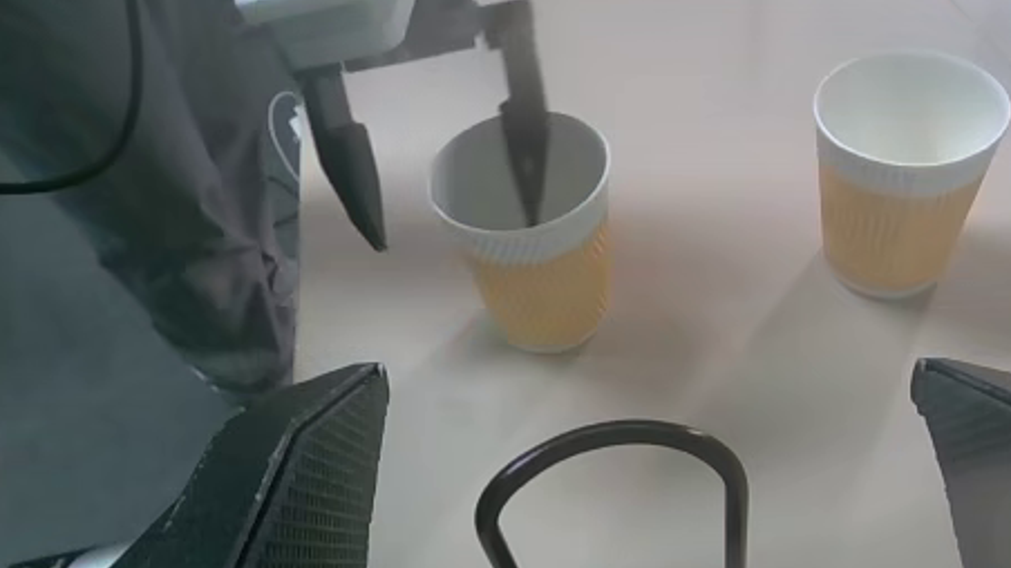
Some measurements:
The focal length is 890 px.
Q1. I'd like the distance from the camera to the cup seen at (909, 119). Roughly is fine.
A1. It's 36 centimeters away.

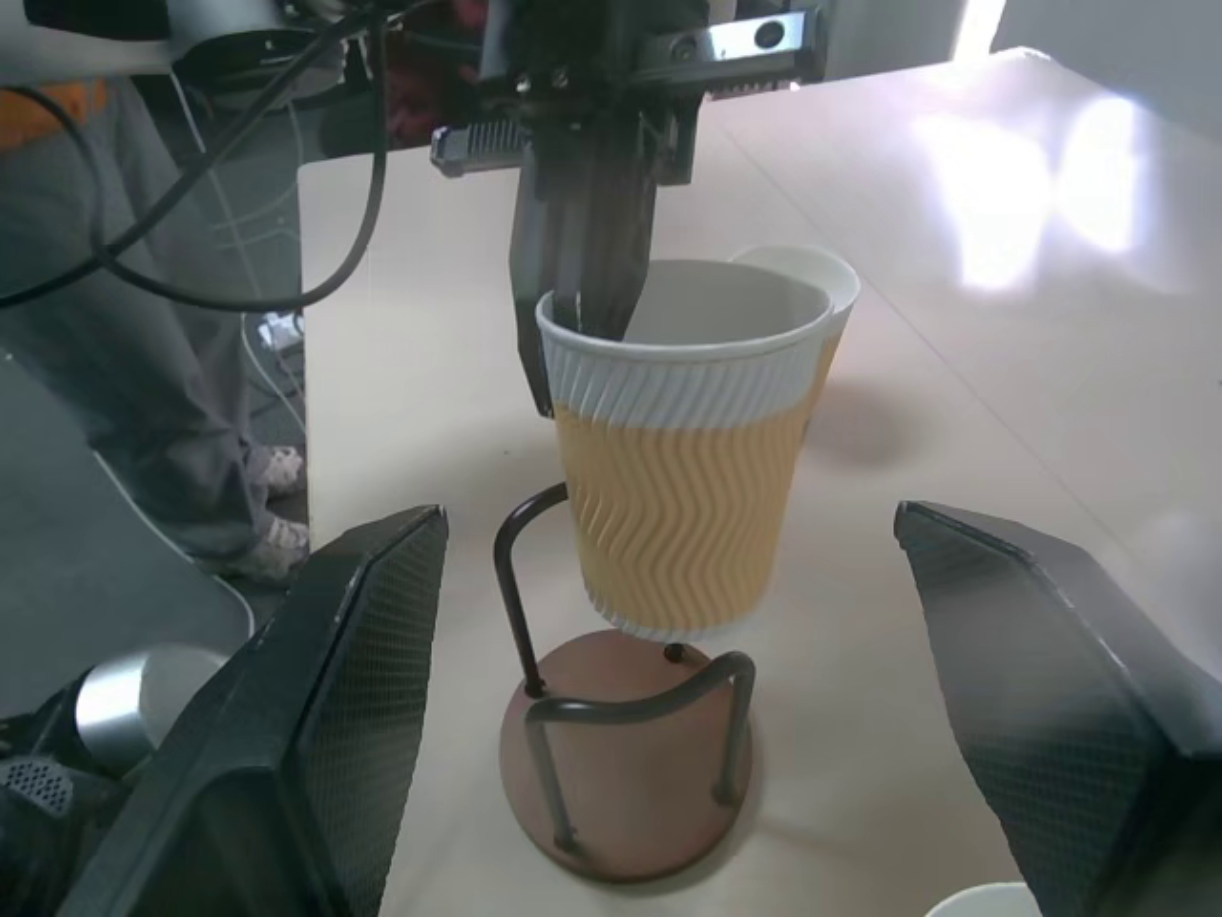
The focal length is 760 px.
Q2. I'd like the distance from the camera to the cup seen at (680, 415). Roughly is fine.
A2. It's 16 centimeters away.

